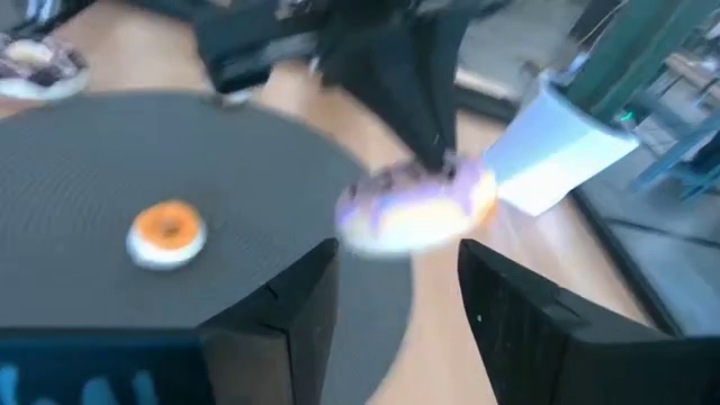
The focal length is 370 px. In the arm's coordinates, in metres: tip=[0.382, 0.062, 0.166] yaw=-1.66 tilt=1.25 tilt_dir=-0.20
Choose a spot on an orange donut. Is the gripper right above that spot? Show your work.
Orange donut: pixel (169, 223)
Spot straight below the gripper: below the picture
Gap right in the picture ≈ -0.107 m
Gap up in the picture ≈ 0.115 m
Picture right, in the arm's axes = (cos(yaw), sin(yaw)) = (cos(-1.66), sin(-1.66)) = (-0.089, -0.996)
Picture up, in the arm's axes = (-sin(yaw), cos(yaw)) = (0.996, -0.089)
Move = gap right × picture right + gap up × picture up = -0.107 × (-0.089, -0.996) + 0.115 × (0.996, -0.089) = (0.124, 0.096) m
New position = tip + move = (0.382, 0.062) + (0.124, 0.096) = (0.506, 0.158) m
Distance to move = √(0.124² + 0.096²) = 0.157 m
Lined up (within 0.02 m)? 0.157 ≥ 0.02, so no
